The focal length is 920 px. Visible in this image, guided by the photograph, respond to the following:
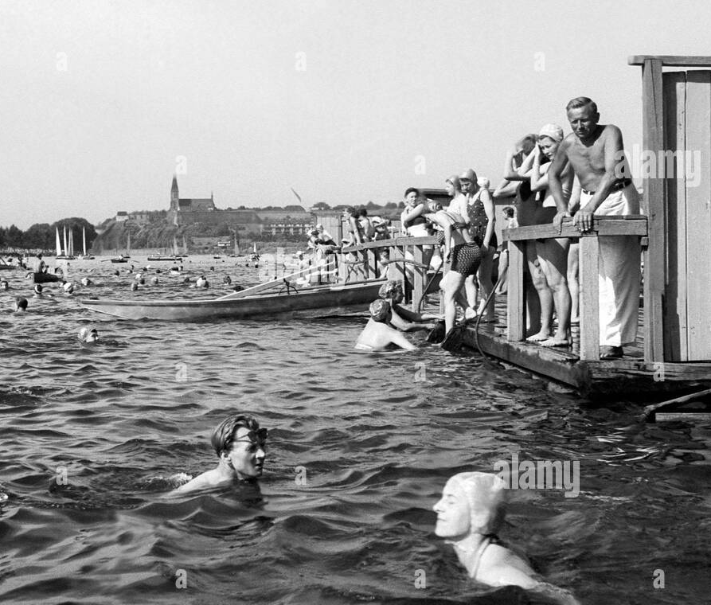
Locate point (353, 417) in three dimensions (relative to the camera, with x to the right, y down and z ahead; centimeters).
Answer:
(-3, 130, 1046)

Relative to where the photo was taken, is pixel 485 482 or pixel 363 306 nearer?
pixel 485 482

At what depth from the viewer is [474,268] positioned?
15.6 metres

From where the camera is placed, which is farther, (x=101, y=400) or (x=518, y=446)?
(x=101, y=400)

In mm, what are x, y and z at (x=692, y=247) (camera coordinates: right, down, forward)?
(3519, -570, 9897)

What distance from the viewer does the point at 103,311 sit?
24258mm

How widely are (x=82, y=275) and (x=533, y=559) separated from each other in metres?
70.7

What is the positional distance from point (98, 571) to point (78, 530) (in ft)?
3.15

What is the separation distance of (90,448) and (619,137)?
252 inches

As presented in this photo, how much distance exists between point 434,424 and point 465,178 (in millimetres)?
8007

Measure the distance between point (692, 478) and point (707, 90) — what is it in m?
4.50

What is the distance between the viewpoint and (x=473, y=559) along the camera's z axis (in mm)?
5358

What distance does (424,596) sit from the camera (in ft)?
16.6

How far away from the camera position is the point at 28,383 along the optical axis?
13.4m

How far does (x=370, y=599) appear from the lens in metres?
5.05

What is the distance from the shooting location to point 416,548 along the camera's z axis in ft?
19.4

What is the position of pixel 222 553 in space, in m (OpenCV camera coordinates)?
(-0.85, 1.61, 5.86)

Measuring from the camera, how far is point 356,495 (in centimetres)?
725

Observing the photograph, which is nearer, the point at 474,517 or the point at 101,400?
the point at 474,517

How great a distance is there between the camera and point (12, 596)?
16.6 feet

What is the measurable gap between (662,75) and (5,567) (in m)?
7.89

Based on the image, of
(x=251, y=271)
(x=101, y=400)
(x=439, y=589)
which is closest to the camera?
(x=439, y=589)

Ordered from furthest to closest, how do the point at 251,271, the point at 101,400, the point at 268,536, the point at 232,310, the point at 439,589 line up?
1. the point at 251,271
2. the point at 232,310
3. the point at 101,400
4. the point at 268,536
5. the point at 439,589
